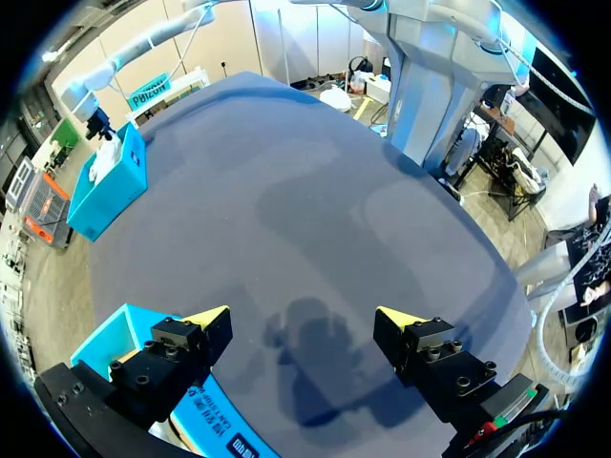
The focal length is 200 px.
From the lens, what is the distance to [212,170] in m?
0.47

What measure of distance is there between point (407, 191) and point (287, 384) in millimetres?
449

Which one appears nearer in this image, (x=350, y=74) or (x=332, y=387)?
(x=332, y=387)

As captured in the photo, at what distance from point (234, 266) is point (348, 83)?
2.68 meters

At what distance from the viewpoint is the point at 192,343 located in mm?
63

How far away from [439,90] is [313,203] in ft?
2.08

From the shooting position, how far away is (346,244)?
0.36 metres

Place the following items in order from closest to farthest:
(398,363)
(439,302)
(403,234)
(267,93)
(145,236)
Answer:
(398,363), (439,302), (403,234), (145,236), (267,93)

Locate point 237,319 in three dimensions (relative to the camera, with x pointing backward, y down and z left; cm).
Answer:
(-30.8, 14.5, 11.3)

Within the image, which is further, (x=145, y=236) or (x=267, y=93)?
(x=267, y=93)

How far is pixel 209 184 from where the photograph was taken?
0.45m

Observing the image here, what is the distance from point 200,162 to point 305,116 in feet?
1.11

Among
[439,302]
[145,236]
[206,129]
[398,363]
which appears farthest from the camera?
[206,129]

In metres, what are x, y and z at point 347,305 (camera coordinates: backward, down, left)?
(-0.311, 0.118, -0.072)

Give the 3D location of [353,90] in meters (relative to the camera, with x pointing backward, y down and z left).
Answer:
(-2.013, -1.802, -0.626)

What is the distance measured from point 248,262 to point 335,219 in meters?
0.18

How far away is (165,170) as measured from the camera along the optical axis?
492 mm

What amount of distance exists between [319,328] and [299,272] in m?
0.10

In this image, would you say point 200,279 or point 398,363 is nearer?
point 398,363

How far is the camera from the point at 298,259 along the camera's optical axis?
0.35 meters

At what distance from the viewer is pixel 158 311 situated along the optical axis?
31.1cm

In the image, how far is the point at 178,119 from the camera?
2.118 feet

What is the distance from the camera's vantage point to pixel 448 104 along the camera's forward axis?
0.47 meters
